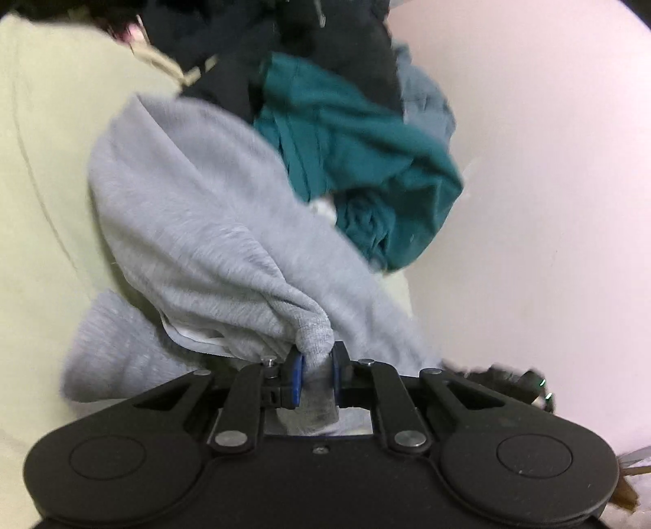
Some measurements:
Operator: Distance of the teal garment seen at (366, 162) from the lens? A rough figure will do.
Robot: approximately 50 cm
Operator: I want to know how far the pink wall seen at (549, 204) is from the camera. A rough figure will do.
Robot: approximately 68 cm
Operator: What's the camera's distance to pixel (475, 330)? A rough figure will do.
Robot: approximately 79 cm
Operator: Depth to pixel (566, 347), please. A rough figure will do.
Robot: approximately 61 cm
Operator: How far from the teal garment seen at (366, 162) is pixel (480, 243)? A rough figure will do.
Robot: approximately 51 cm
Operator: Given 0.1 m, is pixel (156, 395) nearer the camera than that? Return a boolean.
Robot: true
